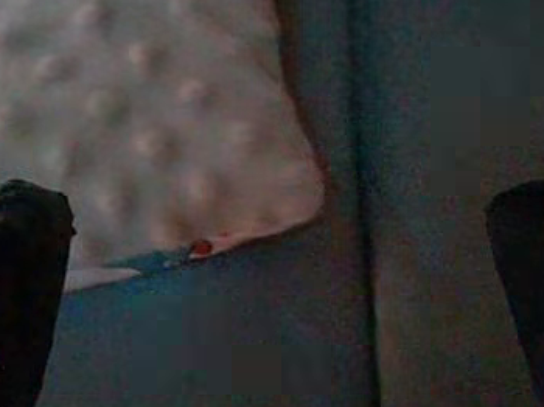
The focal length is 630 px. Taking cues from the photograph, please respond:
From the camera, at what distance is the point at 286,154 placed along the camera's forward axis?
8.00 inches

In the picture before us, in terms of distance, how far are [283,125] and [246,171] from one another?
2.1 centimetres

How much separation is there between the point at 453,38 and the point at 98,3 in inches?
5.27

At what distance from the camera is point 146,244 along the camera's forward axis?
195mm

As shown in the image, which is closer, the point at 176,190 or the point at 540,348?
the point at 540,348

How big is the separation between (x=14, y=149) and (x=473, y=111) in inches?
6.22

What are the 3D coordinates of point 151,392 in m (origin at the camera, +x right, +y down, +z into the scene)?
(-0.040, 0.062, 0.210)

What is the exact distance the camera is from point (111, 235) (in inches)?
7.50

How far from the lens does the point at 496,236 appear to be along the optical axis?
0.105m

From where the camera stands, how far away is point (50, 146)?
18.0 cm

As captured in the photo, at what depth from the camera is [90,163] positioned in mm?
183

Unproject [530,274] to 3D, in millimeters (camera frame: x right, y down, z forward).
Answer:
(36, 10, 91)

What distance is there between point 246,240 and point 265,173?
0.023 m

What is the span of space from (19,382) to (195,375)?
13.3 cm

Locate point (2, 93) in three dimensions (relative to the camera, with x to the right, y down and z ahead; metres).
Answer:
(-0.079, -0.032, 0.179)

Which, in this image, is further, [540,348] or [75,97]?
[75,97]

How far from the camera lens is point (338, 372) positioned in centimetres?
21.4

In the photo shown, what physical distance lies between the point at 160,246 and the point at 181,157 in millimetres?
29

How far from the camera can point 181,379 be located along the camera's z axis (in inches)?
8.23

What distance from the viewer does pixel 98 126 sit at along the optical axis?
184 millimetres

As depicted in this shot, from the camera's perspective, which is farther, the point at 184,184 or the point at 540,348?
the point at 184,184
